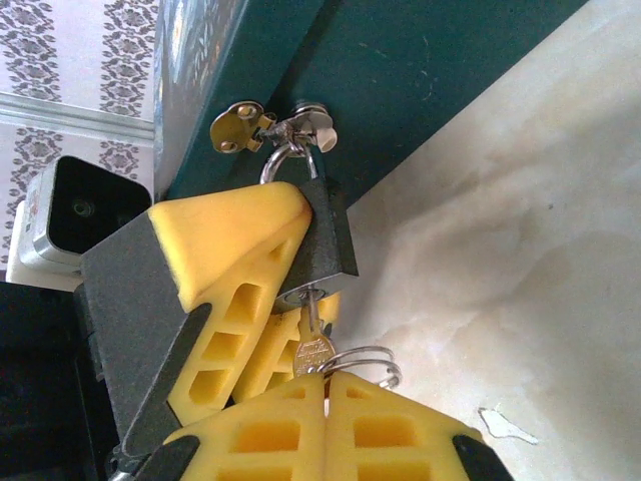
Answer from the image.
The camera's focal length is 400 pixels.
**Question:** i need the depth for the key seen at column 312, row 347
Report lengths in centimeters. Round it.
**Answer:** 10 centimeters

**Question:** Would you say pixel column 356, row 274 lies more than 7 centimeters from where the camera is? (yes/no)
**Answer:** Yes

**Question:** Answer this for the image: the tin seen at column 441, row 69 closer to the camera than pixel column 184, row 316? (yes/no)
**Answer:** No

